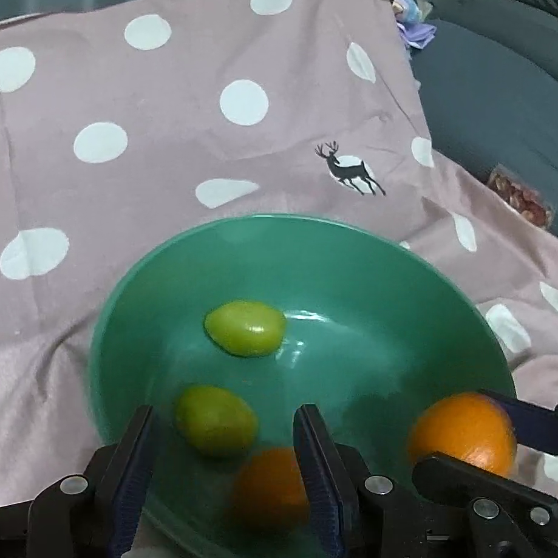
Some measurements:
If this photo were mirrored horizontally, would the green fruit @ (x=248, y=328) appear to the right or left of the orange @ (x=467, y=427)? right
If this image loads line by line from the top down, which of the green fruit @ (x=248, y=328) or the orange @ (x=467, y=427) appears on screen first? the green fruit
Relative to the orange @ (x=467, y=427), is the camera's pointing error a leftward one? yes
If this scene were split into depth-ordered layers for compositing, would the layer for the orange @ (x=467, y=427) sit above the layer for the green fruit @ (x=248, y=328)? yes
